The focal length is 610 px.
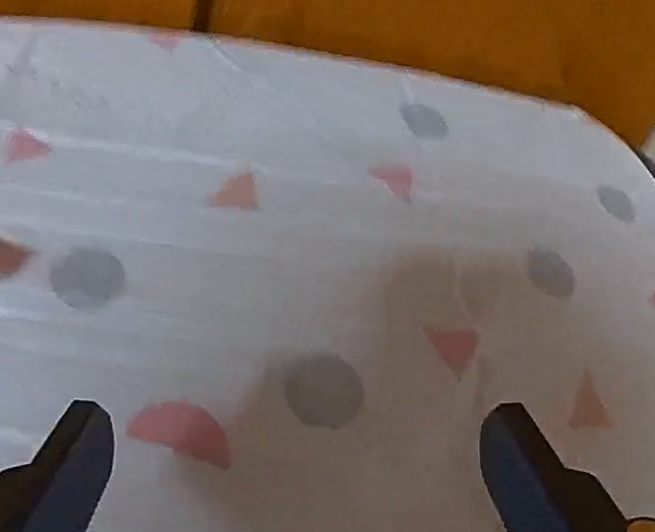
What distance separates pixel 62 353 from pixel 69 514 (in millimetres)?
134

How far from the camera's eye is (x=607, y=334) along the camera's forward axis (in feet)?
0.928

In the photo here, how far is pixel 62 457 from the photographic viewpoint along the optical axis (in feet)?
0.289

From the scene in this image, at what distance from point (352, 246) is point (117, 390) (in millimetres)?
125

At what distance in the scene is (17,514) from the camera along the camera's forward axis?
0.072 meters

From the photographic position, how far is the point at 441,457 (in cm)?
22.0

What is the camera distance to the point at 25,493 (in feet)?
0.254

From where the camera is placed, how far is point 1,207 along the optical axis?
23.9 centimetres

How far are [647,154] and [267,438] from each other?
0.453 m

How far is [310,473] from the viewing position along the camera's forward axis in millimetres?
204

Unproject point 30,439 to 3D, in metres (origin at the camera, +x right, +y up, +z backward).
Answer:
(-0.100, -0.060, -0.183)

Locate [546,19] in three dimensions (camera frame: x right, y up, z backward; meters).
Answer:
(0.158, 0.174, -0.387)

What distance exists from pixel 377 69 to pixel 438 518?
11.27 inches

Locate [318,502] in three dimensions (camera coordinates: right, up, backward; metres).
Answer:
(-0.003, -0.081, -0.198)

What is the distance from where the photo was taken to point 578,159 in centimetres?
37.8

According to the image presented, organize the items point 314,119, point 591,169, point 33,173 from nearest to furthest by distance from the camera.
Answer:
point 33,173, point 314,119, point 591,169

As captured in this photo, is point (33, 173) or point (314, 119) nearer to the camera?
point (33, 173)

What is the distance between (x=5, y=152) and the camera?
0.258 metres

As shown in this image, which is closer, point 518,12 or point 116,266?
point 116,266

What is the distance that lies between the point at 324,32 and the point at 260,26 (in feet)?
0.142

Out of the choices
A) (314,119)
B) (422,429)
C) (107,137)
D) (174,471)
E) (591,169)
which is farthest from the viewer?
(591,169)

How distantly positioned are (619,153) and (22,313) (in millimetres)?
394

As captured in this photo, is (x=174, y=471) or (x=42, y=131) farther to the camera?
(x=42, y=131)
